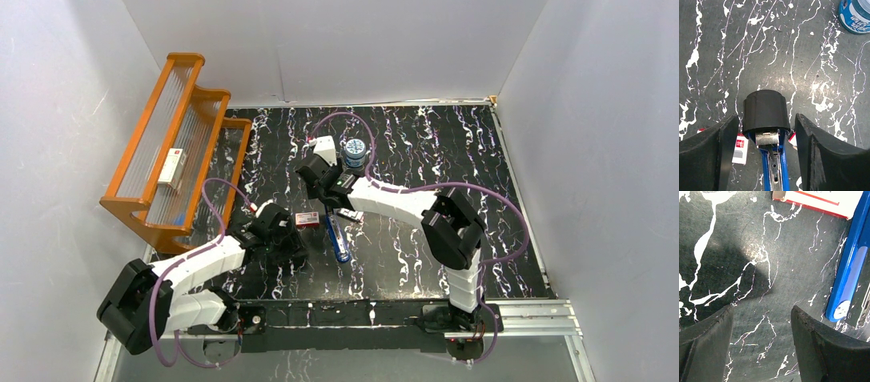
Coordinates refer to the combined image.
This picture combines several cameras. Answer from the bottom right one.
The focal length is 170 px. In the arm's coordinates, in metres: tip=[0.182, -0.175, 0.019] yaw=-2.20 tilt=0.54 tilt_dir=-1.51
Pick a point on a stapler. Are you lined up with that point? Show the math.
Stapler: at (852, 266)
Going straight down, the gripper lands at: (755, 301)
Offset right in the picture ~ 0.106 m
Offset up in the picture ~ 0.019 m
Picture right, in the arm's axes = (cos(yaw), sin(yaw)) = (cos(-2.20), sin(-2.20)) = (-0.589, -0.808)
Picture up, in the arm's axes = (-sin(yaw), cos(yaw)) = (0.808, -0.589)
Move = offset right * picture right + offset up * picture up = 0.106 * (-0.589, -0.808) + 0.019 * (0.808, -0.589) = (-0.047, -0.097) m
New position = tip + move = (0.182, -0.175) + (-0.047, -0.097) = (0.135, -0.272) m
Distance to move = sqrt((-0.047)**2 + (-0.097)**2) = 0.108 m
Lined up (within 0.02 m)? 0.108 >= 0.02, so no
